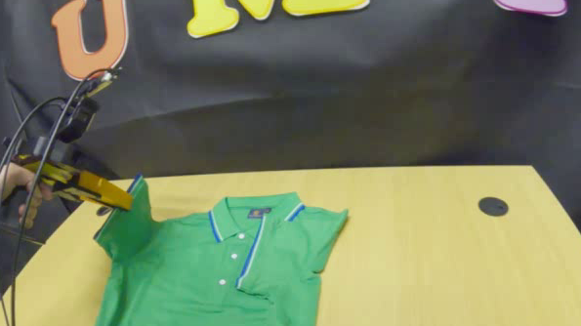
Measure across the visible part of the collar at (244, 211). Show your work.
Real size ~ 16.7 cm
Opposite edges: (211, 223), (297, 194)
Apparent size = sqrt((297 - 211)**2 + (223 - 194)**2) = 91 px
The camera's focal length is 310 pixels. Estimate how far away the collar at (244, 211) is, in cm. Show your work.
Depth = focal length * real size / apparent size = 310 * 16.7 / 91 = 56.9 cm
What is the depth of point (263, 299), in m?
0.385
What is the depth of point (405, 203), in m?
0.523
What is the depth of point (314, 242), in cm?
46.3
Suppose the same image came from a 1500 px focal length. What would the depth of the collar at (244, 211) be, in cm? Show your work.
Depth = focal length * real size / apparent size = 1500 * 16.7 / 91 = 275.3 cm
